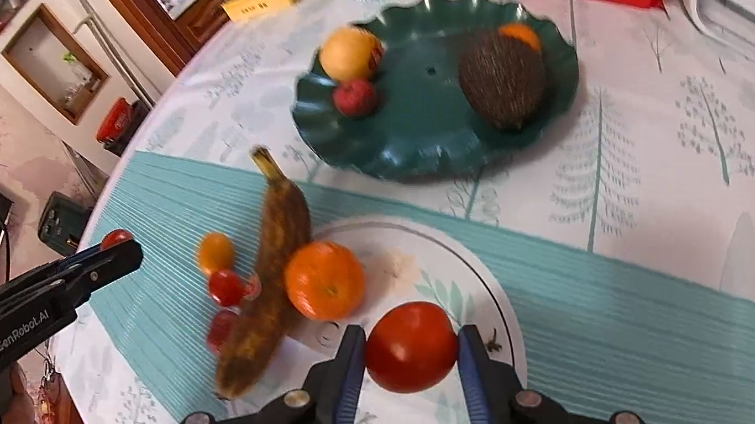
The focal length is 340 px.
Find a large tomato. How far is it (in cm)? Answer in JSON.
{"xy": [411, 347], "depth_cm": 11.3}
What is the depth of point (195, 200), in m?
0.291
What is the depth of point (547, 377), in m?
0.165
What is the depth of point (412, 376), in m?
0.114
